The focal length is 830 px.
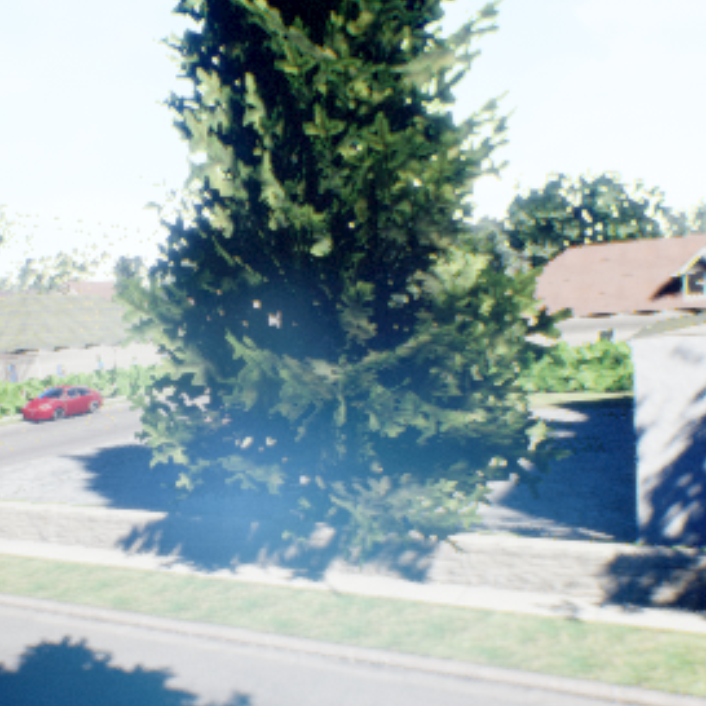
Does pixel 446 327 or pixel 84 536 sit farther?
pixel 84 536

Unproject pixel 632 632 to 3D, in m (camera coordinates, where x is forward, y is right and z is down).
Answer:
(10.93, 3.27, 3.47)

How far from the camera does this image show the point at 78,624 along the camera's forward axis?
1120 centimetres

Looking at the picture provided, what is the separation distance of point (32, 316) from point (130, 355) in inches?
400

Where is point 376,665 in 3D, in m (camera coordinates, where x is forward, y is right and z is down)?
(10.00, 0.21, 3.79)

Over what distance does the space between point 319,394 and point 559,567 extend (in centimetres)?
411

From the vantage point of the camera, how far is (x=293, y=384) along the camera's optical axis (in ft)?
38.3

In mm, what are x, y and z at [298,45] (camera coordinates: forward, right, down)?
(12436, -909, -4410)

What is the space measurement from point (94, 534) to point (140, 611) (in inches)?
156

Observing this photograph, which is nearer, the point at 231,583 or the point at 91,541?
the point at 231,583

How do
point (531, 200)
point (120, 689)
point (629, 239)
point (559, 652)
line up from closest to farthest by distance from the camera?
point (120, 689) → point (559, 652) → point (629, 239) → point (531, 200)

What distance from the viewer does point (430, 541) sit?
12846 millimetres

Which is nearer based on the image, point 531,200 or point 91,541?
point 91,541

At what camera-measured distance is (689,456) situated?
1512 centimetres

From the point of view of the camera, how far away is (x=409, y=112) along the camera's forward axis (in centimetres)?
1287

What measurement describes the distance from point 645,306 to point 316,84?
45.6 meters

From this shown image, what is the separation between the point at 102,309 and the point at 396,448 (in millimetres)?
61231

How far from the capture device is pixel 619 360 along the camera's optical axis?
1665 inches

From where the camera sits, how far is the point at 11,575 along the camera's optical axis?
1318 cm

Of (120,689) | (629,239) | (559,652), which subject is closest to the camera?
(120,689)

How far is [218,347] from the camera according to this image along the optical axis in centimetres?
1377

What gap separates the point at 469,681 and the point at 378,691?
3.49 ft

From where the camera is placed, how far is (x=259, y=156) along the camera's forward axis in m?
13.5
